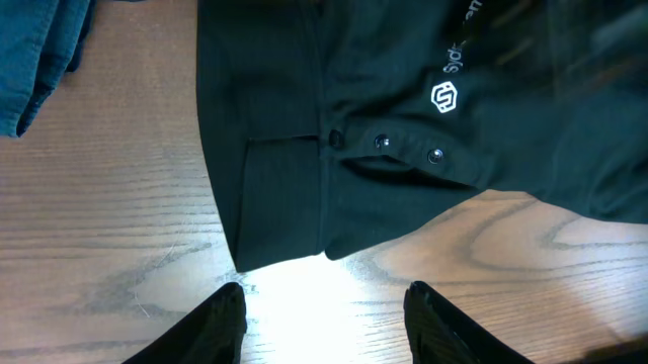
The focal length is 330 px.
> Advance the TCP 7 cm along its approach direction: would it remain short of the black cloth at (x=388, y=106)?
yes
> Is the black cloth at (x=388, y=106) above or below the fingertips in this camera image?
In the camera image, the black cloth at (x=388, y=106) is above the fingertips.
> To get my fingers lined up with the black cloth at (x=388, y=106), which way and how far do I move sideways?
Close to 4.7 cm right.
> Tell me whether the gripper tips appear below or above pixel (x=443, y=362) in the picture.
In the picture, the gripper tips are above pixel (x=443, y=362).
